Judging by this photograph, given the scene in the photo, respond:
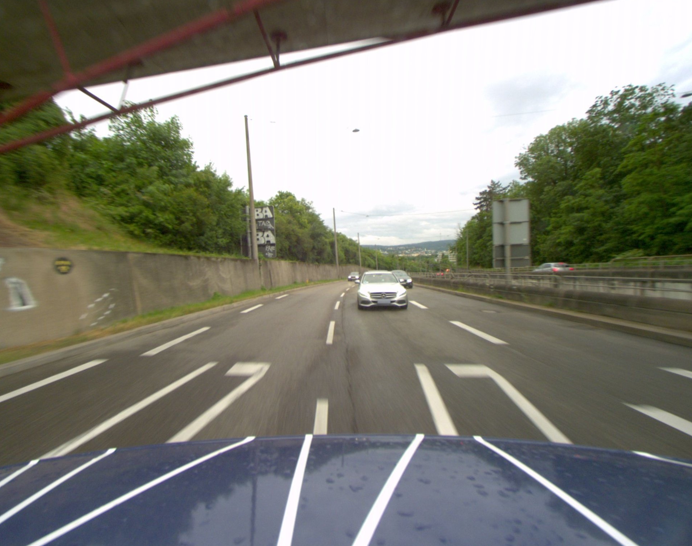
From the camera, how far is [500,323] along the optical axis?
1023 cm

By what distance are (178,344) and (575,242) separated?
154 ft

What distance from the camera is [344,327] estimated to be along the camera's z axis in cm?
943

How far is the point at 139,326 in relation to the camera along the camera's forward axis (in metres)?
8.35

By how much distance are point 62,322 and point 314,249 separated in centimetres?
4075

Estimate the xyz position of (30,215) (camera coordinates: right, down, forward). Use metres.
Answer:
(-10.57, -1.93, 9.79)

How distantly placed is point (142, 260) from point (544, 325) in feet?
40.2

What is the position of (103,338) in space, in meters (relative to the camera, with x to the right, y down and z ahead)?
(-5.88, 1.57, 7.27)

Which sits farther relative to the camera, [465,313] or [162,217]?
[162,217]

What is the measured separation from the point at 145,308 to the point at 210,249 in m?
8.09

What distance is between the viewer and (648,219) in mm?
32181

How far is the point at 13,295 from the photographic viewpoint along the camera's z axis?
5861mm

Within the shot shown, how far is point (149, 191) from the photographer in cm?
1397

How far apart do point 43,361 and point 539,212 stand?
187ft

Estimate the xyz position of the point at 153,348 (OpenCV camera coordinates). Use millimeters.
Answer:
(-4266, 1648, 6766)

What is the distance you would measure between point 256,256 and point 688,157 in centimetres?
3787

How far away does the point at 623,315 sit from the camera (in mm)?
8788

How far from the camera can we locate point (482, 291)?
1687 cm

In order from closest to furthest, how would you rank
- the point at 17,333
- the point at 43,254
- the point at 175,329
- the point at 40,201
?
the point at 17,333 < the point at 43,254 < the point at 175,329 < the point at 40,201

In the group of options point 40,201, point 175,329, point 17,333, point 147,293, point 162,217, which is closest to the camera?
point 17,333

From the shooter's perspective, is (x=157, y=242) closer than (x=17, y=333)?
No

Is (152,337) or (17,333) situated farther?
(152,337)

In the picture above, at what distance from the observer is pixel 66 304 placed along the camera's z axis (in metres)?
7.03
